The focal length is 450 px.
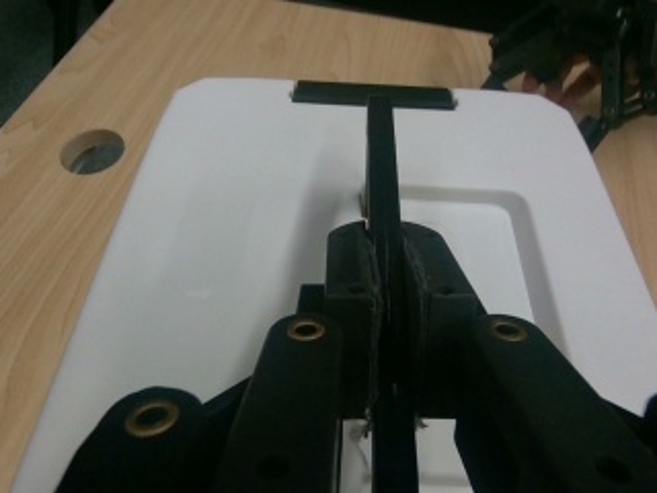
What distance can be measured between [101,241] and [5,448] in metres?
0.137

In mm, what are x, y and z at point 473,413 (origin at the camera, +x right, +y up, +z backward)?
(22, -26, -68)

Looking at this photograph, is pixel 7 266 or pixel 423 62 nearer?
pixel 7 266

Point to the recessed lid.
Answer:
[212,237]

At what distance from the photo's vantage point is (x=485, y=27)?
488 mm

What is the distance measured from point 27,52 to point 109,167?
56.04 inches

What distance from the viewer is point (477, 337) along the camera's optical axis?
7.0 centimetres

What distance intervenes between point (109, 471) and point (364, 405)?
0.143ft

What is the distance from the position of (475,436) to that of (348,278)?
0.113 feet

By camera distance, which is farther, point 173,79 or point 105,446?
point 173,79

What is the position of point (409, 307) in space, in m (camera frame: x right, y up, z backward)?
(0.016, -0.012, -0.086)

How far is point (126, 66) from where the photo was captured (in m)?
0.423

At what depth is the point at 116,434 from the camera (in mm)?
55

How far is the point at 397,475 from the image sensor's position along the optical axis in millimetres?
75

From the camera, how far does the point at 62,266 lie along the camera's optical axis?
309mm

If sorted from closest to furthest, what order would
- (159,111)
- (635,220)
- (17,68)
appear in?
1. (635,220)
2. (159,111)
3. (17,68)

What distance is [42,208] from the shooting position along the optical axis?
33.5cm

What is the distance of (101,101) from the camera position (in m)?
0.397
